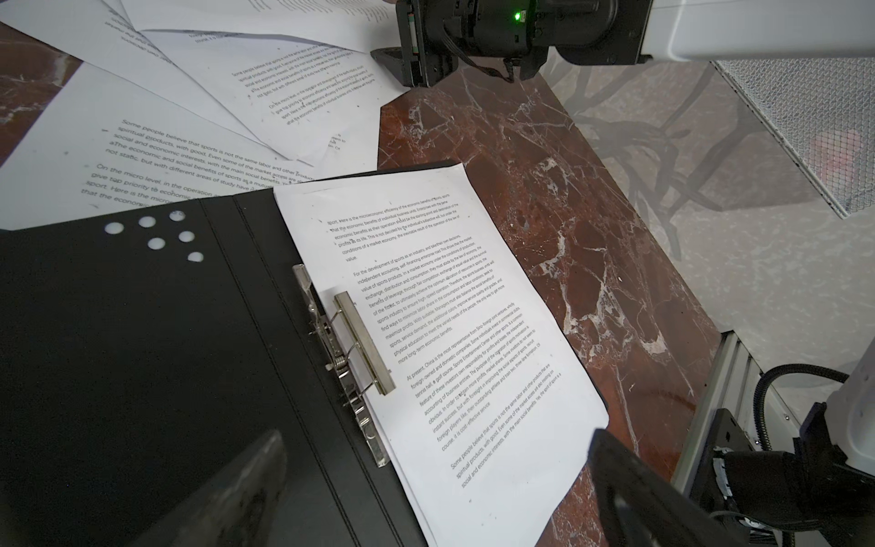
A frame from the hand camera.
Prompt: Suppose someone stood far beyond both objects, looking straight back toward the camera. Which would be nearer to them, the folder or the files?
Response: the files

Prompt: When swapping the folder and the files, which object travels toward the left of the frame: the folder or the files?
Response: the files

Prompt: Would pushing the folder to the left, as seen from the camera, move it toward the files?
Response: no

Prompt: Would a student be correct in claiming the camera is closer to the files than to the folder?
Response: no

